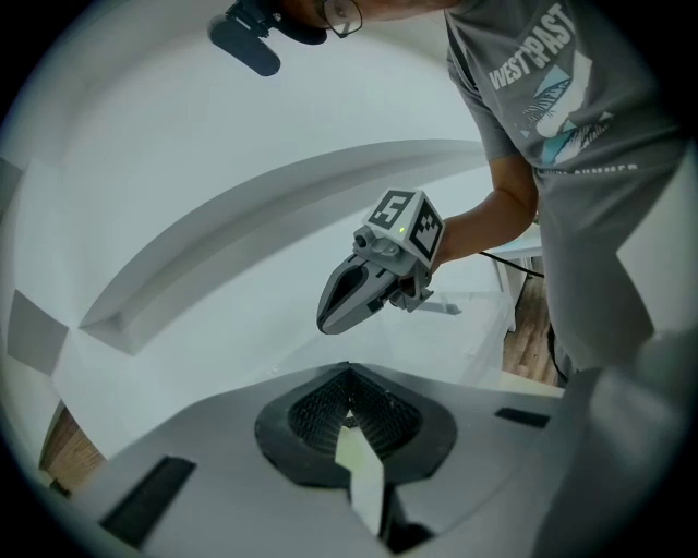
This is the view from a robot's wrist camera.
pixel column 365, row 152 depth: 0.456 m
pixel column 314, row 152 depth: 0.351 m
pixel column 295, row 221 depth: 0.493 m
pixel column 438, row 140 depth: 0.567 m
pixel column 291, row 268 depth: 0.489 m
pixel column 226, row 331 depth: 0.411 m
